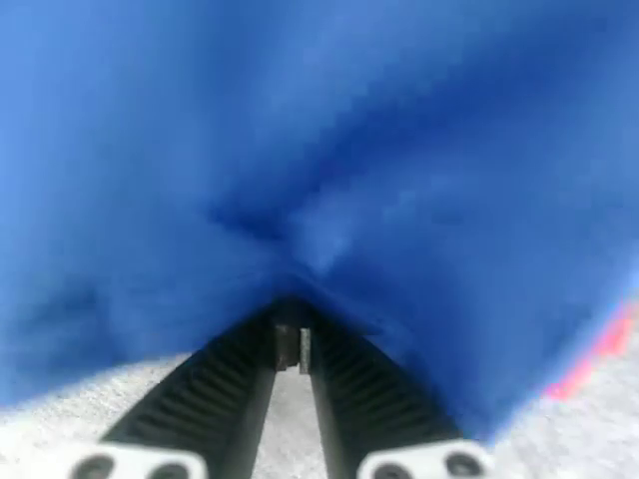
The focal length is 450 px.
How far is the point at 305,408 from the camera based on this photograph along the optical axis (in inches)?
7.17

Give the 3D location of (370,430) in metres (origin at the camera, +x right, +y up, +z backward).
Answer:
(0.008, -0.036, -0.085)

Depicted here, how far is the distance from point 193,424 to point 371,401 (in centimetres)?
3.5

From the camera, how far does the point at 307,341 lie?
123 mm

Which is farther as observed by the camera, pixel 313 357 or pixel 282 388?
pixel 282 388

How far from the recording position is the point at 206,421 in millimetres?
86

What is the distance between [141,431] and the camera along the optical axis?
3.19 inches

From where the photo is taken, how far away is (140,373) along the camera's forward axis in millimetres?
184

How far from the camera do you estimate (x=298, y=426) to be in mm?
187

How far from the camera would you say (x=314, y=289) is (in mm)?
141

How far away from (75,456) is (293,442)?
5.20 inches

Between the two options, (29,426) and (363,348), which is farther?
(29,426)

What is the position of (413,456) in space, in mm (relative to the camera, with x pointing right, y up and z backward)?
(14, -36, -75)

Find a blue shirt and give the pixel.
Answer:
(319, 149)

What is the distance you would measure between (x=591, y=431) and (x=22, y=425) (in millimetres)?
263

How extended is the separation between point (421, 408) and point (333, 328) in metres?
0.037

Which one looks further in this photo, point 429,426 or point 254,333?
point 254,333

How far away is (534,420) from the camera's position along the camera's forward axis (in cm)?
18.1
